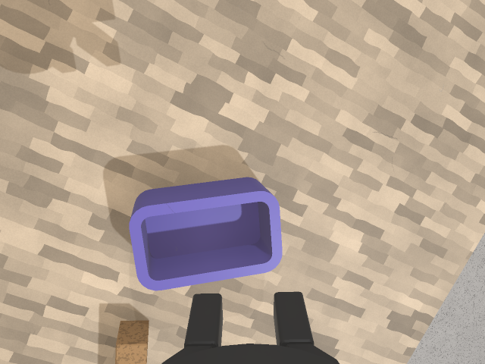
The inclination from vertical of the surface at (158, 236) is 90°.
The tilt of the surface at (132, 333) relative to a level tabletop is 90°.
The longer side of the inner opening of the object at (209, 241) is 7.9 cm.
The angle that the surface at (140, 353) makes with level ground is 0°.
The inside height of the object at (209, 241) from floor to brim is 3.4 cm.
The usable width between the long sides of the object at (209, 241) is 4.2 cm.
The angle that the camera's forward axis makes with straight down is 17°.
